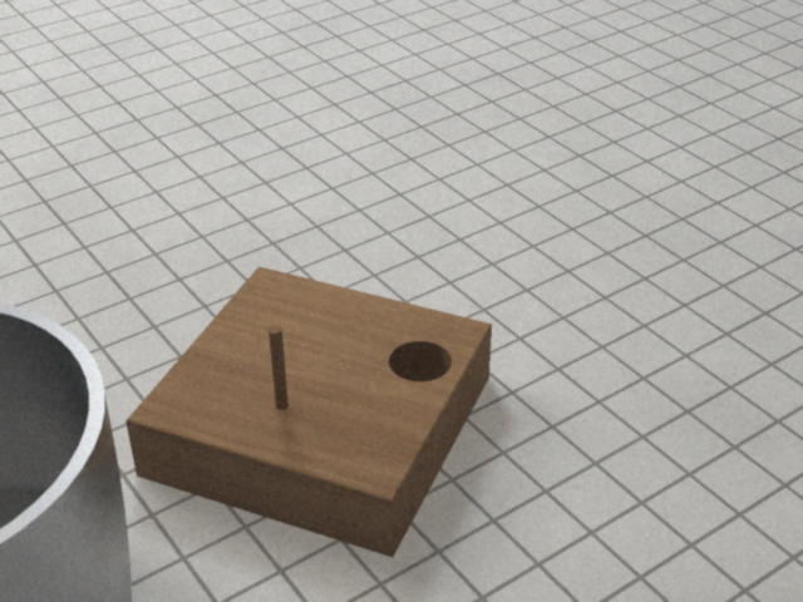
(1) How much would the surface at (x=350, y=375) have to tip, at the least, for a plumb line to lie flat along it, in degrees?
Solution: 90
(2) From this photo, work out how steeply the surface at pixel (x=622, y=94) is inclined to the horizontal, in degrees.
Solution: 0
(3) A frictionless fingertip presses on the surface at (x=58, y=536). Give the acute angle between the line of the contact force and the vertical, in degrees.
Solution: 89
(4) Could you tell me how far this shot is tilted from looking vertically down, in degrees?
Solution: 52
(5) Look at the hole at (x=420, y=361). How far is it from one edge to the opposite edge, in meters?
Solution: 0.022
